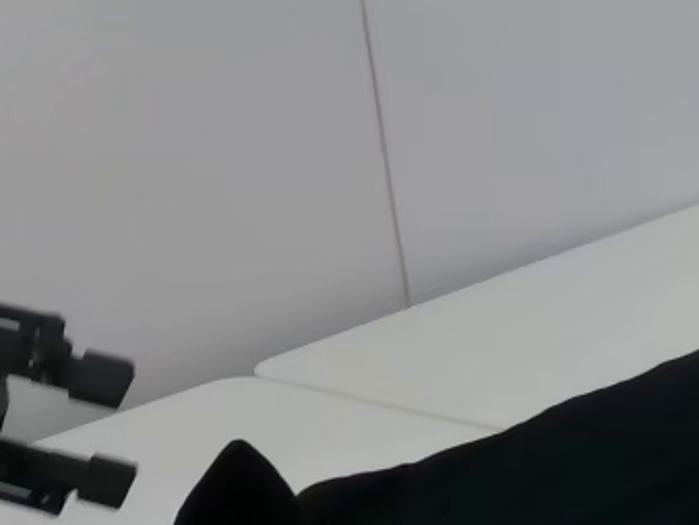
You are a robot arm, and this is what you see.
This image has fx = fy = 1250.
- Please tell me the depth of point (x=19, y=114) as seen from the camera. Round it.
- 0.85 m.
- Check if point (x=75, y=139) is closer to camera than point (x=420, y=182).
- Yes.
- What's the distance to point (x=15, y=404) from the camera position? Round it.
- 0.86 m.
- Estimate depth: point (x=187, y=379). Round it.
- 0.93 m.
